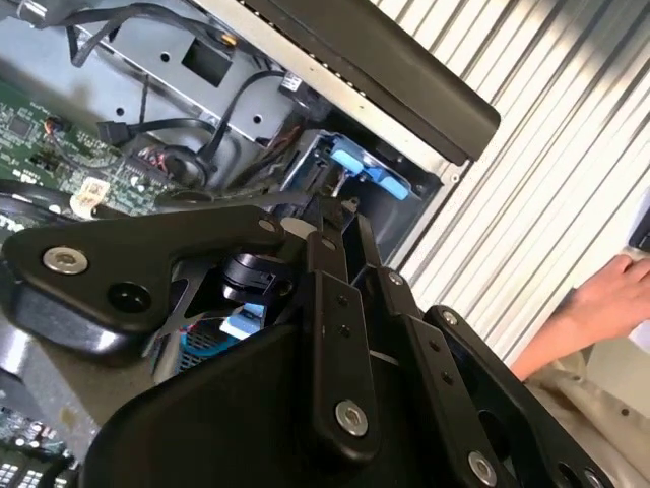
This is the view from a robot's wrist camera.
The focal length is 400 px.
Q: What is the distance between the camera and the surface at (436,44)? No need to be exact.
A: 0.35 m.
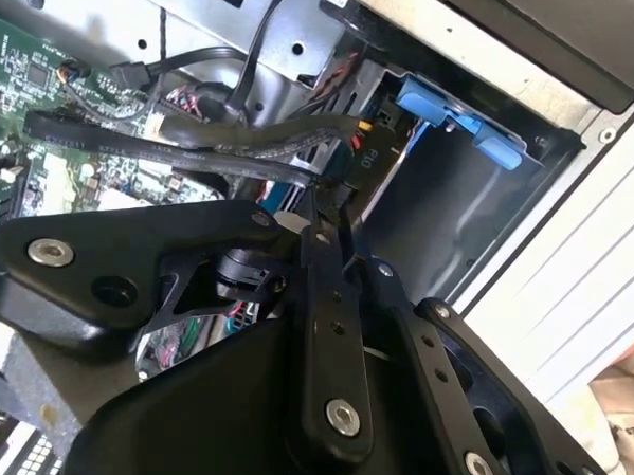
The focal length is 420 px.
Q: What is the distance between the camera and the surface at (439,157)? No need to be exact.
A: 0.24 m.
